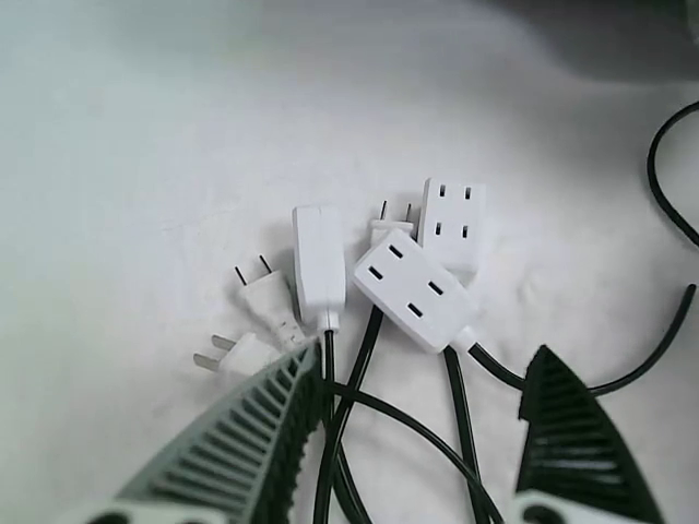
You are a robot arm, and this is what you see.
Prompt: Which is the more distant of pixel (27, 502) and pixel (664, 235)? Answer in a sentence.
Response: It's pixel (664, 235).

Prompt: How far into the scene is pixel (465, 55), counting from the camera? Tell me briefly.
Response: 28.8 cm from the camera.

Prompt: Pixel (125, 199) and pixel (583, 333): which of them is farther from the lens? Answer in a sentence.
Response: The farther one is pixel (125, 199).

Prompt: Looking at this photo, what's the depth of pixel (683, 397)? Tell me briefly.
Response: Around 19.1 cm.

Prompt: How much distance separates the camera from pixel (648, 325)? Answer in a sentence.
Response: It's roughly 20.6 cm from the lens.

